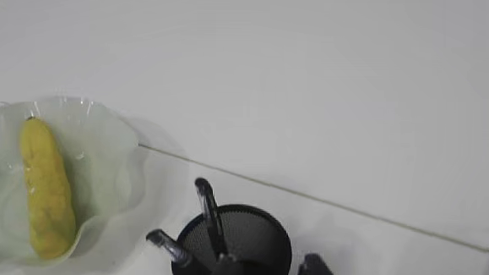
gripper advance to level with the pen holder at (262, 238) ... 18 centimetres
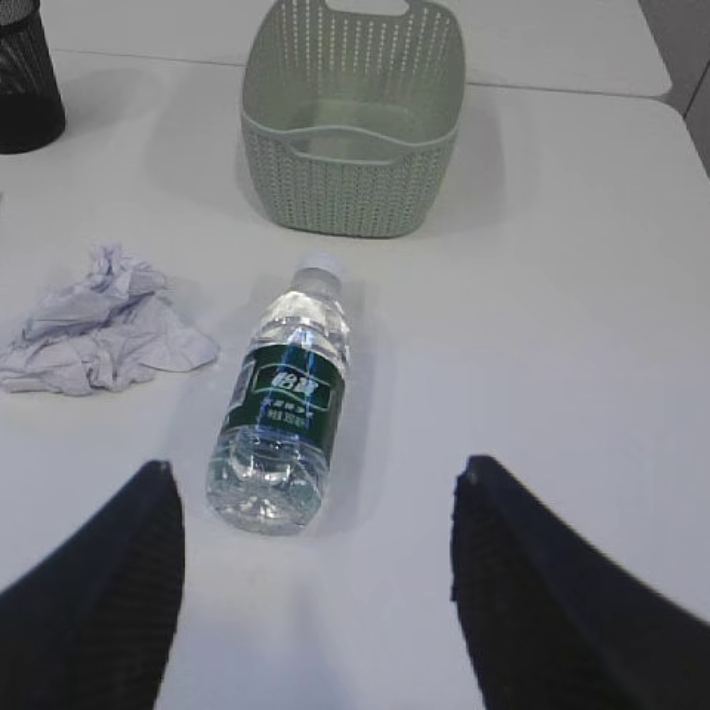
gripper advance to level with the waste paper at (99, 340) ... 29 centimetres
